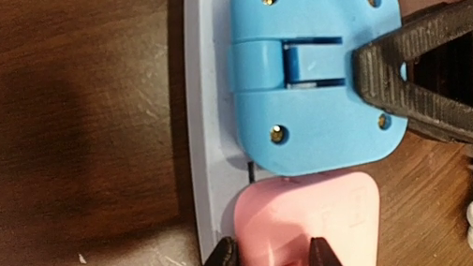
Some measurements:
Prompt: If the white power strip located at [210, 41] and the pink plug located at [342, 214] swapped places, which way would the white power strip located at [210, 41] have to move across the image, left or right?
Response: right

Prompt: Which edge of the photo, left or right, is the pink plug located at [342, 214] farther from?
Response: left

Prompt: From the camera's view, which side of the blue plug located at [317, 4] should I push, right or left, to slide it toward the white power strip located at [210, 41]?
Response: right

